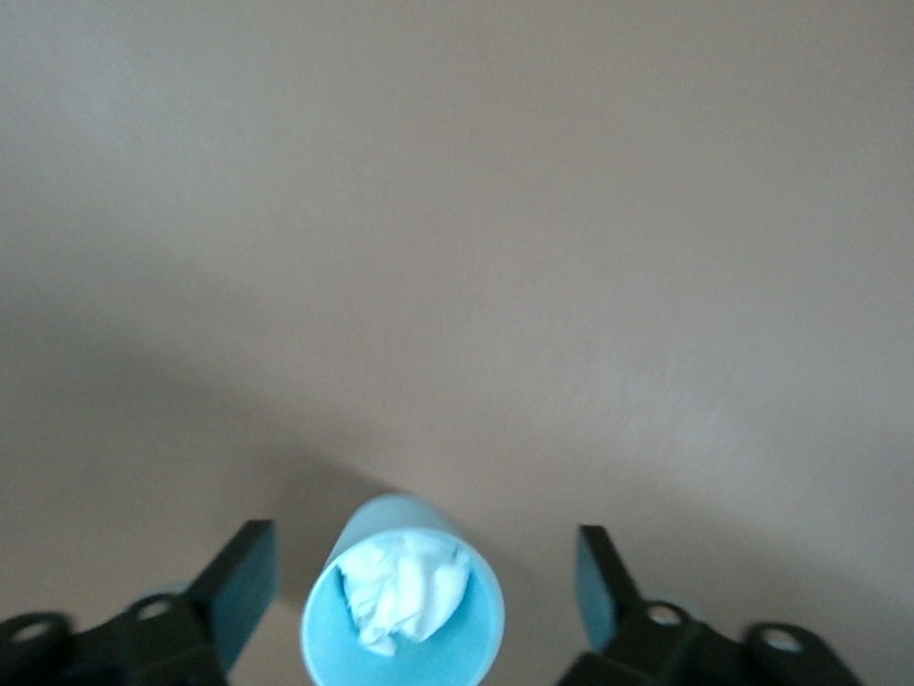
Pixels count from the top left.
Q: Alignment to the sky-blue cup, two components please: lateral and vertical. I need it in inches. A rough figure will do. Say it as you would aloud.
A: Right by zero inches, down by three inches.
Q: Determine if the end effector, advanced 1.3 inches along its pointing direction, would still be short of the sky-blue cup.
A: Yep.
